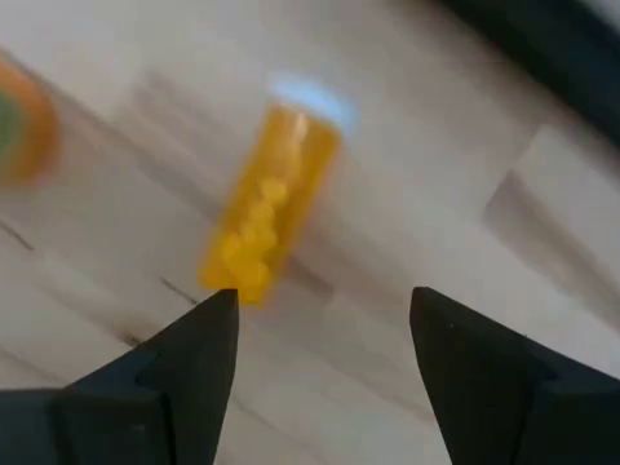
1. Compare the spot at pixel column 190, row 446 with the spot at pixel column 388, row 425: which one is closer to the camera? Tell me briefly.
The spot at pixel column 190, row 446 is closer to the camera.
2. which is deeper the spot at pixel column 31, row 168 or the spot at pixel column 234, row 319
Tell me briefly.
I'd go with the spot at pixel column 31, row 168.
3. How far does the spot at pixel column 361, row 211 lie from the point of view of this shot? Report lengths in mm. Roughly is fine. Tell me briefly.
Estimated at 151 mm.
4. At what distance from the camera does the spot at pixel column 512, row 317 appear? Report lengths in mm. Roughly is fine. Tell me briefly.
158 mm, roughly.
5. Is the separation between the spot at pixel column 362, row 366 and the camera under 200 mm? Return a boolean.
true
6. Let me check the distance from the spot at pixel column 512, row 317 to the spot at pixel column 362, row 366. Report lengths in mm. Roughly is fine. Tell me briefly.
roughly 58 mm
